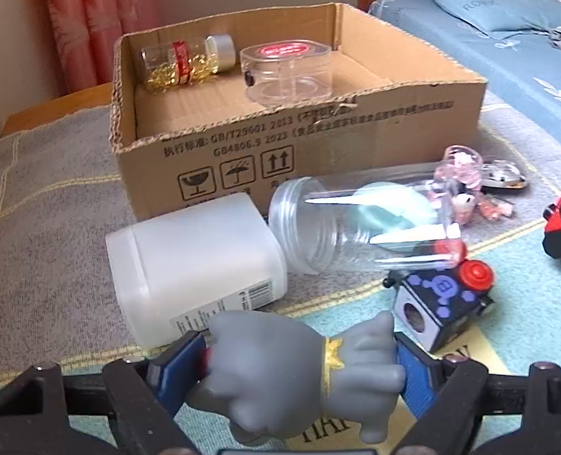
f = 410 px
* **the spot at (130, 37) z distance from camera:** 366 mm.
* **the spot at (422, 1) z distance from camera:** 1136 mm.
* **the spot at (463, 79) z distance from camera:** 273 mm.
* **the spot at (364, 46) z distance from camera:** 400 mm.
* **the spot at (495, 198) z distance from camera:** 279 mm.
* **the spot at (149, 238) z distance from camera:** 201 mm.
